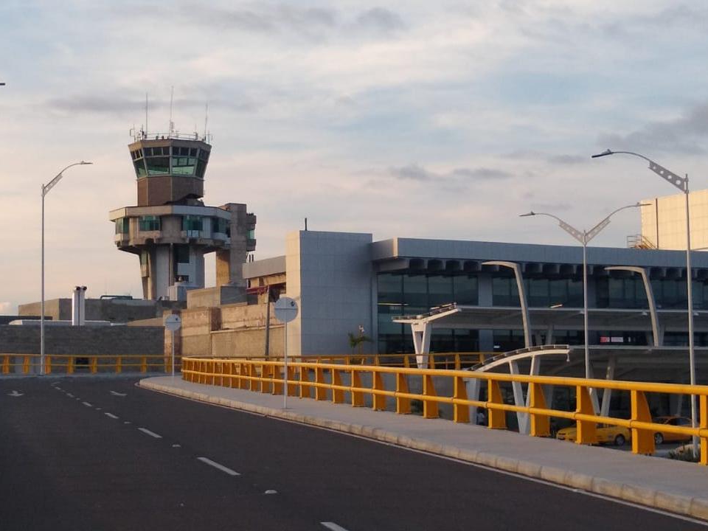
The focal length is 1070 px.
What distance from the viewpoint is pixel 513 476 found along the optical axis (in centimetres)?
1461

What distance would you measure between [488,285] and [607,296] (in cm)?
902

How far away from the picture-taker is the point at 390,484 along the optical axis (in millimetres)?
13716

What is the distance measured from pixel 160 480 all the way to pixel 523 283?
59098 mm

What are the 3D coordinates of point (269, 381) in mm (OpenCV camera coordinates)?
(-2757, 3793, 34806)

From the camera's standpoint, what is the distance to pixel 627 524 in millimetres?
10904

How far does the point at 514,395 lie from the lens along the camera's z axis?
5462 cm

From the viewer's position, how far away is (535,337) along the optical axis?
7323cm

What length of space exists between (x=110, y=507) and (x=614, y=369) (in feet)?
158

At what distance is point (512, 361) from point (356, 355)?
27.2ft

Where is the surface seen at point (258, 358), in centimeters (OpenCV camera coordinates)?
(-497, 485, 5543)

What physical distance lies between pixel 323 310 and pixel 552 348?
17.9m

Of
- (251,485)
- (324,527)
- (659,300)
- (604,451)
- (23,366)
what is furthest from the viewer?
(659,300)

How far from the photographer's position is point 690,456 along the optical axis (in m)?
37.4

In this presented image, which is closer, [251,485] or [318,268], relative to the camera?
[251,485]

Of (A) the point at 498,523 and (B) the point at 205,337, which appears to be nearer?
(A) the point at 498,523

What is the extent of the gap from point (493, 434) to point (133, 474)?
24.1 ft

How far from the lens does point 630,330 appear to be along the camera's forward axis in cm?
6738

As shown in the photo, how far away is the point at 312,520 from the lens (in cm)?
1098

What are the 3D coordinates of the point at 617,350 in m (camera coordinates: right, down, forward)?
(13.25, 4.29, 54.16)

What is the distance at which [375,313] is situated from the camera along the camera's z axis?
222 ft

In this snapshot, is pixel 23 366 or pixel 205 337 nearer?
pixel 23 366

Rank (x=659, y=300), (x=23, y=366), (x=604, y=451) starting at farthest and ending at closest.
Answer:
(x=659, y=300) → (x=23, y=366) → (x=604, y=451)
